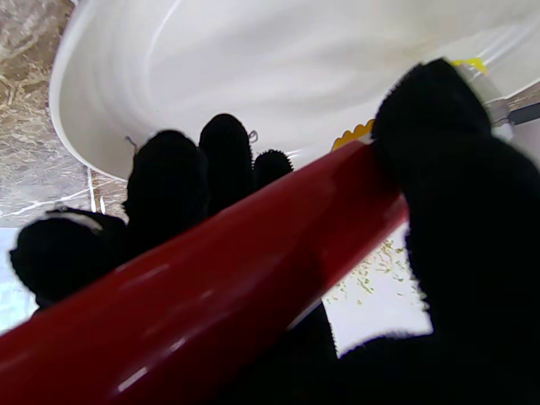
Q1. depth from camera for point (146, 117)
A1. Approx. 180 mm.

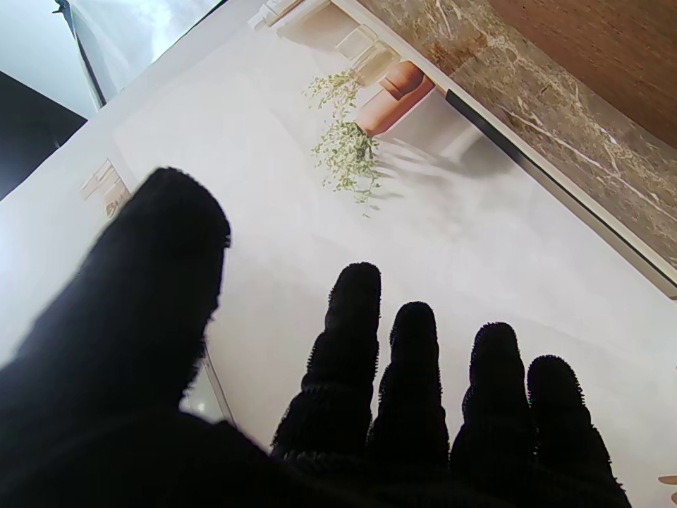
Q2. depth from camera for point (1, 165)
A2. Approx. 2887 mm.

